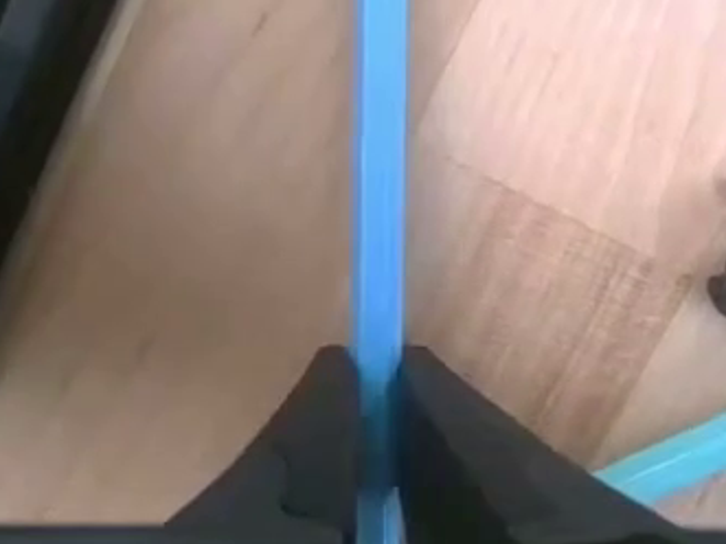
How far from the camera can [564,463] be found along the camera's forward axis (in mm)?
74

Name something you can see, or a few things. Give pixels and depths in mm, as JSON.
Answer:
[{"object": "blue pencil", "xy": [376, 152], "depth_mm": 102}]

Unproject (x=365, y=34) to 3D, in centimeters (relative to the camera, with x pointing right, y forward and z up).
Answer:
(0.0, 10.1, 3.3)

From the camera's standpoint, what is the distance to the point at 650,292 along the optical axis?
10.7 centimetres

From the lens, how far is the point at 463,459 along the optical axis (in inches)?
2.89

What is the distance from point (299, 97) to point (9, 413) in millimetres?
67

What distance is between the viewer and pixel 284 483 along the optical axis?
6.6 cm

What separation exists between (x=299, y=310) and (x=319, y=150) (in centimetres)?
2.4

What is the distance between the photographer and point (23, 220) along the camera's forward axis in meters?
0.106

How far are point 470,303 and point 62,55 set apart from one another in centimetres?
7.1

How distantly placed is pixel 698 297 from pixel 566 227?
0.071 ft

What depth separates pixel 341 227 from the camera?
10.6 cm

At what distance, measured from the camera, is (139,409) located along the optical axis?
0.108m

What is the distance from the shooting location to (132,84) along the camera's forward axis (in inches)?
4.10

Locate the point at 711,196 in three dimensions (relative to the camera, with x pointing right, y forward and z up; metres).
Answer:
(0.049, 0.106, 0.011)
